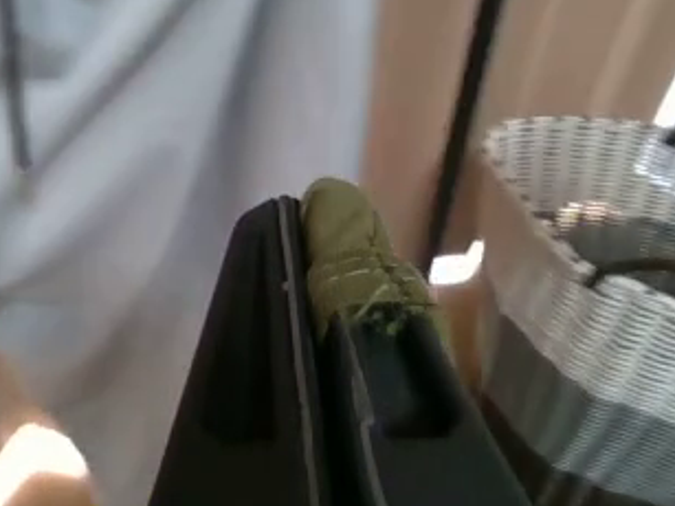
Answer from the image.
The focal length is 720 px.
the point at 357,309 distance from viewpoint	0.104 m.
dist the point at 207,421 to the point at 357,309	0.028 m.
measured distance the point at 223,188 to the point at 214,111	0.047 m.
